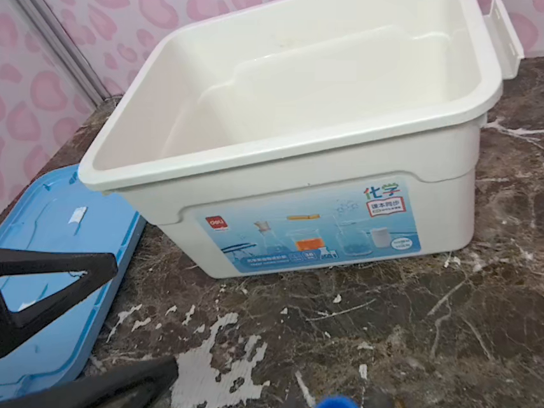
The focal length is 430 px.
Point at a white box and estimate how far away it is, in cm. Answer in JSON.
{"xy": [287, 146], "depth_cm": 28.0}
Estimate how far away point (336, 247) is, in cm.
38.5
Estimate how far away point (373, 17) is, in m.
0.45
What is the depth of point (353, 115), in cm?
51.8
